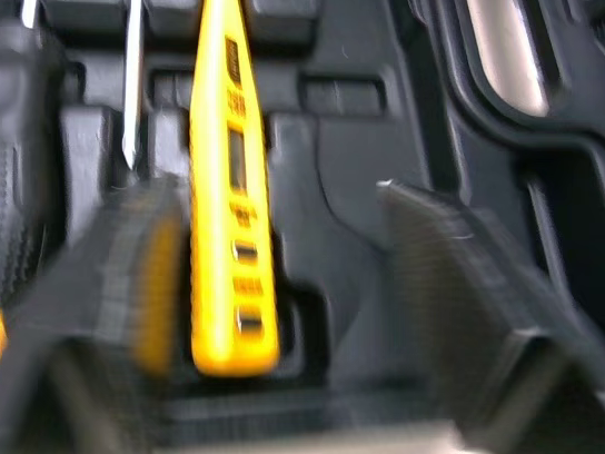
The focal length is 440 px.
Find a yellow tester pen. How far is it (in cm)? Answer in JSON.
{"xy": [235, 331], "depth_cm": 9.4}
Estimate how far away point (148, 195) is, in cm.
8.6
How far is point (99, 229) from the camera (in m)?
0.071
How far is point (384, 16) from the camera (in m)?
0.145
